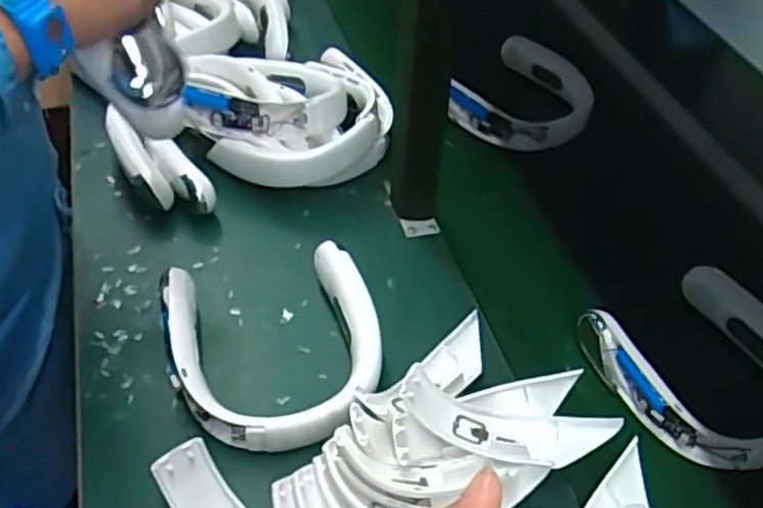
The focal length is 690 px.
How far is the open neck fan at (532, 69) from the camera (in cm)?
97.0
